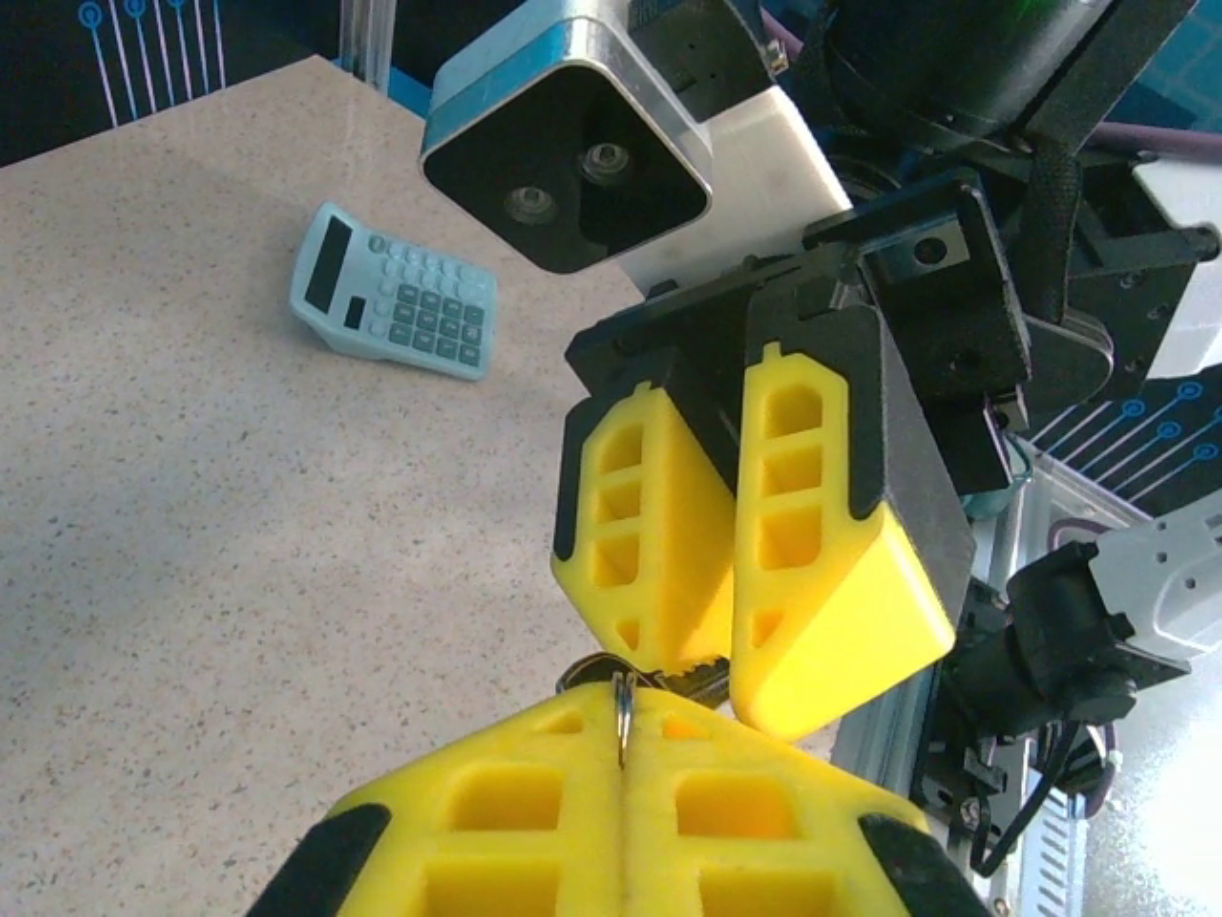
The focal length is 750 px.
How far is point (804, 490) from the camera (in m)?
0.12
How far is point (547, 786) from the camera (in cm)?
7.0
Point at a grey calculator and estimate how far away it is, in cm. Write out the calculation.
Location: (384, 297)
Edges: (296, 260), (489, 345)
Span in the image = sqrt((489 - 296)**2 + (345 - 260)**2) = 211 px
Physical span ~ 14.4 cm
Depth = focal length * physical span / span in the image = 750 * 14.4 / 211 = 51.2 cm
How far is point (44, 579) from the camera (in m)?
0.38
